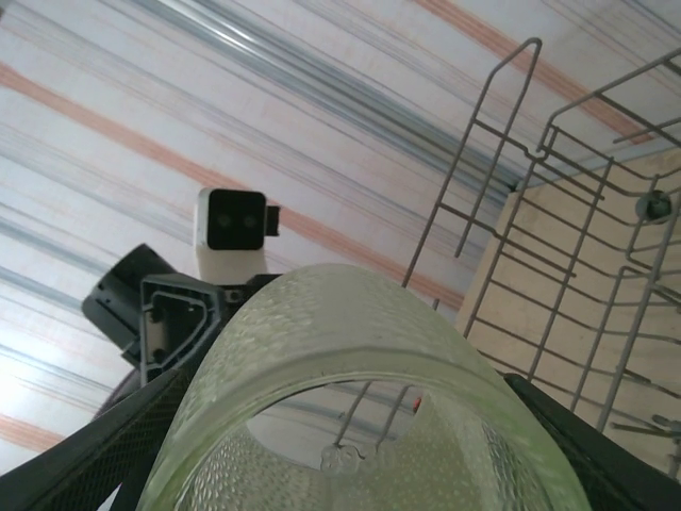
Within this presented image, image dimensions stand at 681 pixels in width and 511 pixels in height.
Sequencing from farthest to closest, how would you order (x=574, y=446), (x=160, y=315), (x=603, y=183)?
(x=603, y=183) → (x=160, y=315) → (x=574, y=446)

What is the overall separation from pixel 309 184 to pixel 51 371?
0.55m

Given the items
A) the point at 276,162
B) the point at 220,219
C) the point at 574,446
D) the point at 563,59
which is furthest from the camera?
the point at 276,162

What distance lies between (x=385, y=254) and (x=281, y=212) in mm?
215

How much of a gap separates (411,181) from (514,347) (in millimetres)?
376

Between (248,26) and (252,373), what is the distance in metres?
0.79

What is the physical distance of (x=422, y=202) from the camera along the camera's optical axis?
0.82m

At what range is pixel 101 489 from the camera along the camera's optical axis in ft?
0.21

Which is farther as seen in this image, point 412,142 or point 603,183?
point 412,142

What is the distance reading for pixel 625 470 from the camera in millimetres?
62

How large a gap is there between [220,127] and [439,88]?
38.9cm

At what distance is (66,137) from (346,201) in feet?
1.64

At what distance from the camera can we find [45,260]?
2.316ft

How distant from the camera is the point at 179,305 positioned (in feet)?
0.80

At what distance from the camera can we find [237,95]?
0.77 meters

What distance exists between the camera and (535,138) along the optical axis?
26.36 inches

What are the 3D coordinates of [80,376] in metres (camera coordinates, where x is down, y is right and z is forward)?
(0.212, -0.443, 0.714)

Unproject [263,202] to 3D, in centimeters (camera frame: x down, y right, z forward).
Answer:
(-3.5, -5.2, 29.0)

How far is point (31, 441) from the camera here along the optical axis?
2.289ft

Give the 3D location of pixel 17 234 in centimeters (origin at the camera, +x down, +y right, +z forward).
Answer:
(-3.0, -53.9, 69.8)

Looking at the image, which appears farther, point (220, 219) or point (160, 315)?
point (220, 219)

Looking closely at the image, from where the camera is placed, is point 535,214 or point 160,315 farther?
point 535,214

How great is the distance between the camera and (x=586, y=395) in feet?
1.43
